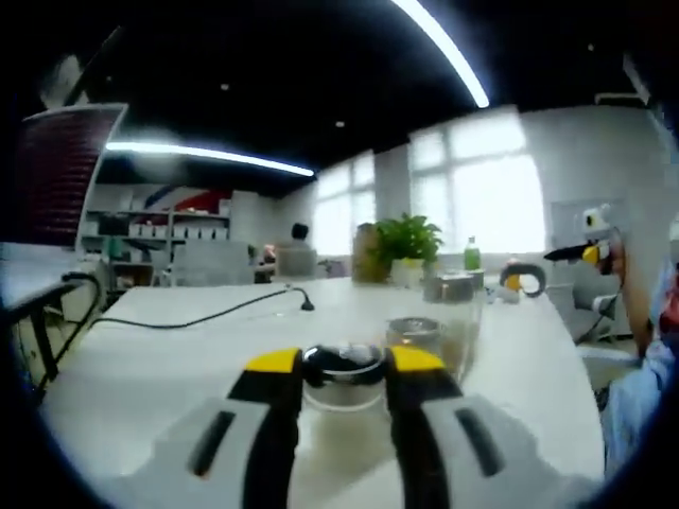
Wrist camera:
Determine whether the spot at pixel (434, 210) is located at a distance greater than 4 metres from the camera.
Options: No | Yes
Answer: No
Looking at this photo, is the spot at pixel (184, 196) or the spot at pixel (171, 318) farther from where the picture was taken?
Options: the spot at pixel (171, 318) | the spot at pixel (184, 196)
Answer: the spot at pixel (184, 196)
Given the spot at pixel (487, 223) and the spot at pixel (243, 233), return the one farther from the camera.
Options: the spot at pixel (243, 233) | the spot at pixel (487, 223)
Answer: the spot at pixel (243, 233)
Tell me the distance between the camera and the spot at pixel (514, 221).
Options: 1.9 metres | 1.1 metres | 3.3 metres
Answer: 1.9 metres
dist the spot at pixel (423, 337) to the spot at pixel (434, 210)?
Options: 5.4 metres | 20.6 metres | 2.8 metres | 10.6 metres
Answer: 2.8 metres
